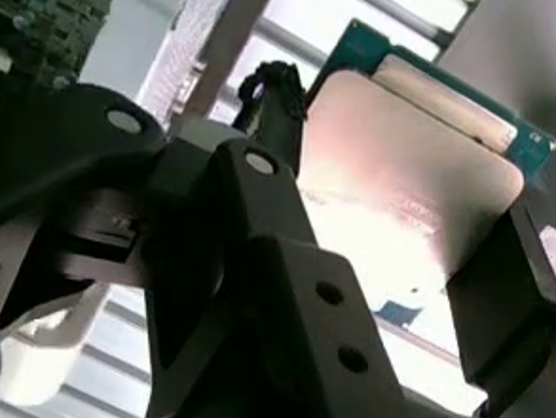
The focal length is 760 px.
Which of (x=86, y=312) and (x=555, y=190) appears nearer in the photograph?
(x=86, y=312)

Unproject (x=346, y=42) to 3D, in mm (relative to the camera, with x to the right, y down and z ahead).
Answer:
(12, -30, 136)

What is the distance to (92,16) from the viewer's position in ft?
1.164

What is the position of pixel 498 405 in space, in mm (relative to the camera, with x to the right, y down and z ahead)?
(37, 33, 124)

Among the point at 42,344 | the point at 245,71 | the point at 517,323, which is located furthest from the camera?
the point at 245,71

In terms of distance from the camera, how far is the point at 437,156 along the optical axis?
145 mm

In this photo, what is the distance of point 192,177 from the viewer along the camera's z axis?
11.4cm

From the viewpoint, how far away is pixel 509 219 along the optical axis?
5.71 inches

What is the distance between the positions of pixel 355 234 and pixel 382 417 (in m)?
0.077

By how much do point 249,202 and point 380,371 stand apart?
0.032 meters

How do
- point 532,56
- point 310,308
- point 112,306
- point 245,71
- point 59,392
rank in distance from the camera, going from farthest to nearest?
point 59,392
point 112,306
point 245,71
point 532,56
point 310,308

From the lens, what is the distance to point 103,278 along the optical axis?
0.113 metres

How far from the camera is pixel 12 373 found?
261mm

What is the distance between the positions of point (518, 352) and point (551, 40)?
0.253 metres

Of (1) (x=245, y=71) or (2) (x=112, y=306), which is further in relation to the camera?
(2) (x=112, y=306)

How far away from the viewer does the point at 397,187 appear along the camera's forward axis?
0.146 metres

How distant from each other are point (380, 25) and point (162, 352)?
27.7 centimetres

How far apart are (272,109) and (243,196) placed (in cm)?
3.8

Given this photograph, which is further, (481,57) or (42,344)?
(481,57)

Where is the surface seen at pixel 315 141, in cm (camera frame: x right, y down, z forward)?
(0.7, -1.3, 14.2)

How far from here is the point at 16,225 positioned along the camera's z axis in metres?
0.090

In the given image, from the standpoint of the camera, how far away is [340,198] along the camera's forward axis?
14.6 cm

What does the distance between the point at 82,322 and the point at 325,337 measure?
0.675 feet
